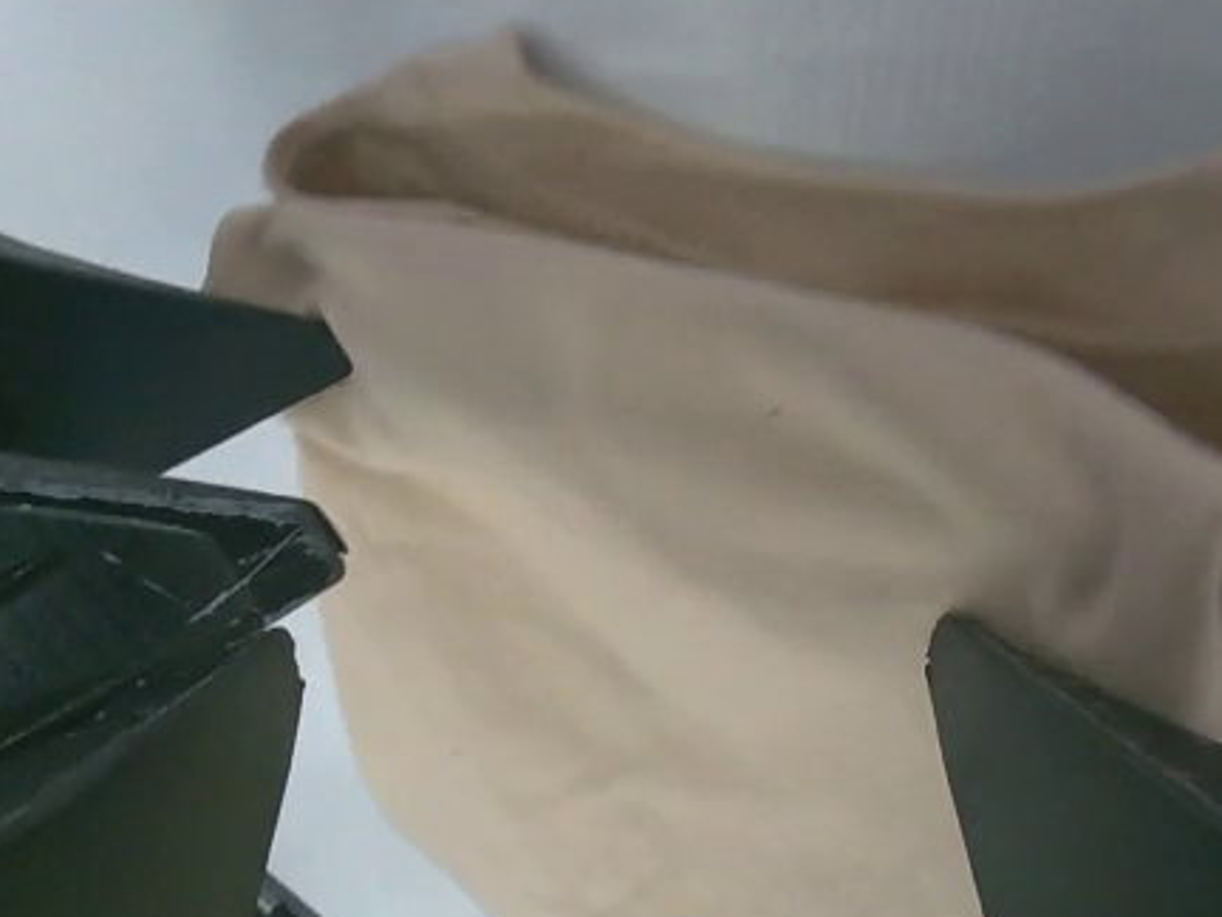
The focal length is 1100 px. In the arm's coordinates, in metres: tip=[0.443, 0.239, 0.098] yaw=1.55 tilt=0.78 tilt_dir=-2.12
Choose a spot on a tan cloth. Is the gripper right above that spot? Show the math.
Tan cloth: at (697, 414)
Spot straight below the gripper: (819, 510)
Gap right in the picture: about -0.028 m
Gap up in the picture: about 0.007 m
Picture right, in the arm's axes = (cos(yaw), sin(yaw)) = (cos(1.55), sin(1.55)) = (0.021, 1.000)
Picture up, in the arm's axes = (-sin(yaw), cos(yaw)) = (-1.000, 0.021)
Move = gap right * picture right + gap up * picture up = -0.028 * (0.021, 1.000) + 0.007 * (-1.000, 0.021) = (-0.008, -0.028) m
Target = tip + move = (0.443, 0.239) + (-0.008, -0.028) = (0.435, 0.211) m
Length of the move = sqrt((-0.008)^2 + (-0.028)^2) = 0.029 m
Lined up (within 0.02 m)? 0.029 >= 0.02, so no
